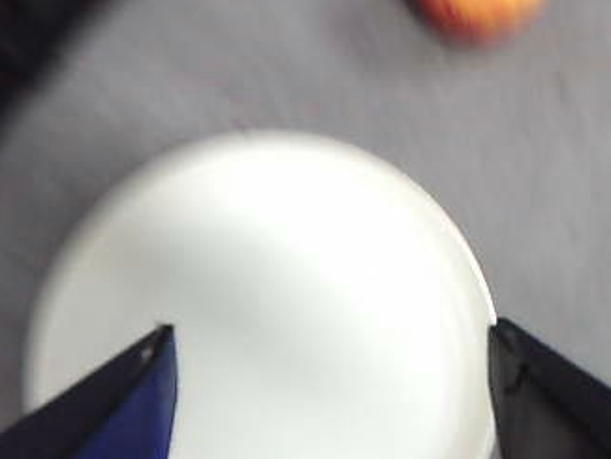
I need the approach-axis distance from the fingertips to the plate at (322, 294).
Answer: approx. 0.24 m
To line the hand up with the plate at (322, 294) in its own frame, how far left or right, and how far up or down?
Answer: 0.01 m left, then 0.12 m down
